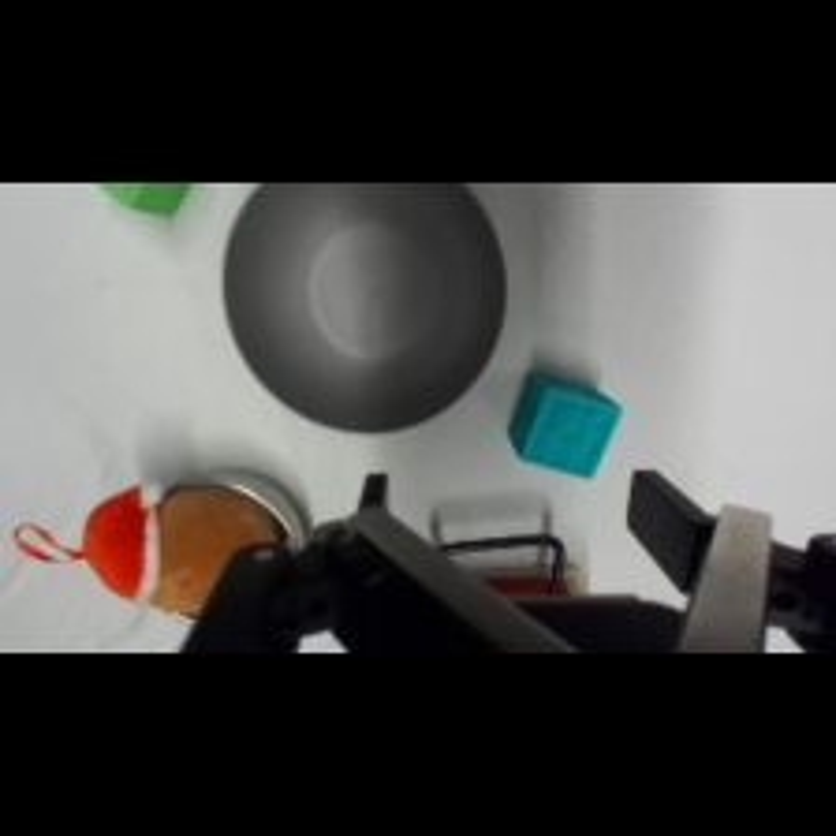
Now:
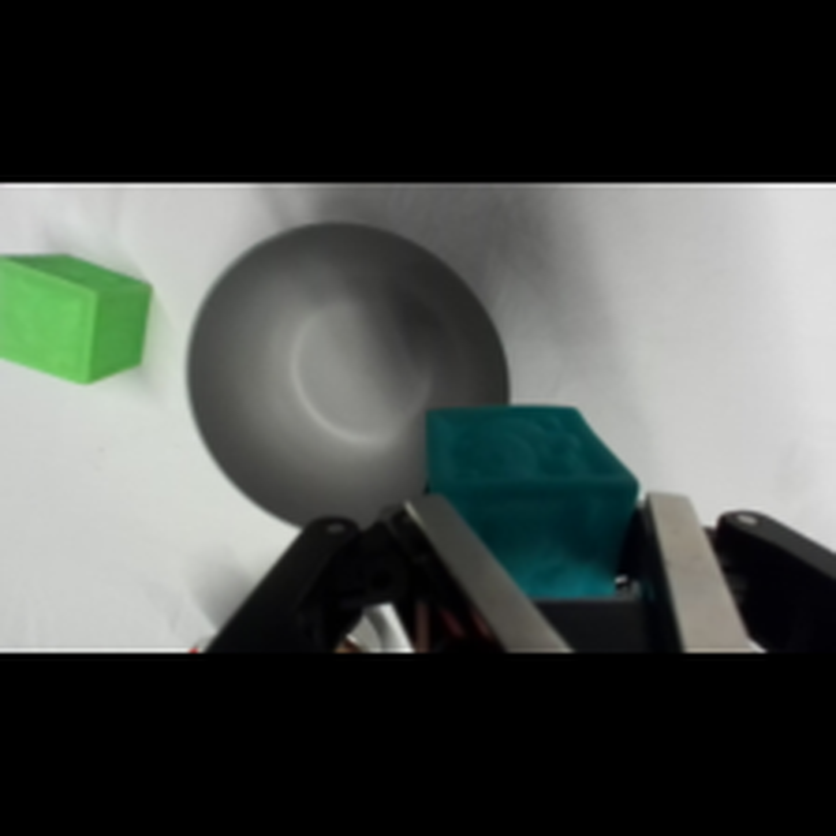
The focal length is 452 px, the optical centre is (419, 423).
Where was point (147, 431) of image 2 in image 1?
[153, 281]
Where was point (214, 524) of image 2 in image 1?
[184, 391]
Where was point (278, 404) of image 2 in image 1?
[290, 296]
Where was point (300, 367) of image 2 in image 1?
[320, 271]
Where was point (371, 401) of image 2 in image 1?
[371, 322]
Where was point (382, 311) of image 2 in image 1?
[409, 248]
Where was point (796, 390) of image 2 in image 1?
[703, 425]
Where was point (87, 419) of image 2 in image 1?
[97, 250]
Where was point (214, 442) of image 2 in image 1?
[230, 300]
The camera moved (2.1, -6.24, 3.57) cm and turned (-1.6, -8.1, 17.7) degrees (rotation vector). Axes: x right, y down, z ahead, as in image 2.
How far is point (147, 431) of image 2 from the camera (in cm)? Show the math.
Same point in image 1: (153, 281)
Lens distortion: small
With the camera's turn undone = (153, 281) rotated by (1.6, 8.1, -17.7) degrees = (201, 351)
Disparity in y = 351 - 431 = -80 px
Pixels from centre = 351 - 423 = -72 px
Depth = (focal length * move down - pixels from centre * move ahead) / disparity = (452 * (-6.24) - (-72) * 3.57) / (-80) = (-2820.48 - (-257.04)) / (-80) = -2563.44 / (-80) = 32.0 cm
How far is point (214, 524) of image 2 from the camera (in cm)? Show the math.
Same point in image 1: (184, 391)
Lens distortion: small
With the camera's turn undone = (184, 391) rotated by (1.6, 8.1, -17.7) degrees = (259, 440)
Disparity in y = 440 - 524 = -84 px
Pixels from centre = 440 - 423 = 17 px
Depth = (focal length * move down - pixels from centre * move ahead) / disparity = (452 * (-6.24) - 17 * 3.57) / (-84) = (-2820.48 - 60.69) / (-84) = -2881.17 / (-84) = 34.3 cm
